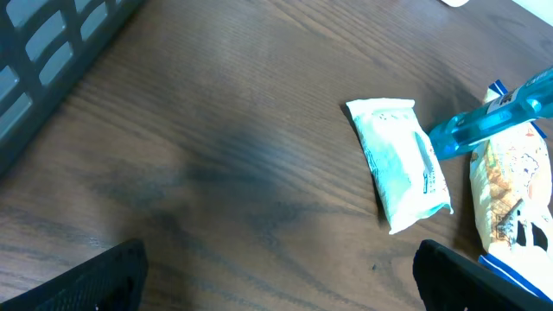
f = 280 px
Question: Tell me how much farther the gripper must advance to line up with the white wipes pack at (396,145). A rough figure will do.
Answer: 15 cm

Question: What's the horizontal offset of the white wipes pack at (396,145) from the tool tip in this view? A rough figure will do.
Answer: right: 10 cm

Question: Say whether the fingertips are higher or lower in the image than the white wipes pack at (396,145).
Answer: lower

